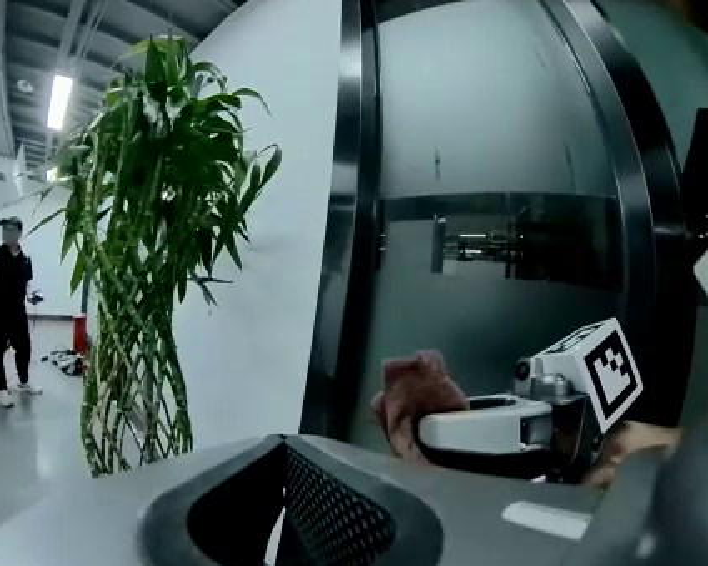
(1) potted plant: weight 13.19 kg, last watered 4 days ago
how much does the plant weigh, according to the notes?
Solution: the plant weighs 13.19 kg.
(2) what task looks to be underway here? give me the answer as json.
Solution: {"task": "wiping a glass panel with a cloth"}
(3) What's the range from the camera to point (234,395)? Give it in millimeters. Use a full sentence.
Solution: In this image, the depth of point (234,395) is roughly 749 mm.
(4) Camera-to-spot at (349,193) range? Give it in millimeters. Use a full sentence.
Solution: Relative to the camera, the spot at (349,193) sits at a depth of 629 mm.
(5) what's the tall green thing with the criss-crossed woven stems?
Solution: it's a leafy plant with braided stems, and it looks like lucky bamboo.
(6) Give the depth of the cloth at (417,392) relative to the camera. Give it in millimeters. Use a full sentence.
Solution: The distance from the camera to the cloth at (417,392) comes out to 182 mm.
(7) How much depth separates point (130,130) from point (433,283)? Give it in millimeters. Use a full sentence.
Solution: Seen from the camera, point (433,283) lies further off than point (130,130) by about 269 mm.
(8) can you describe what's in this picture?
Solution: it's a wide-angle indoor view with a gripper by a frosted glass panel, a brownish-red cloth, a tall braided plant beside a white wall, and a person standing in the background on the left.
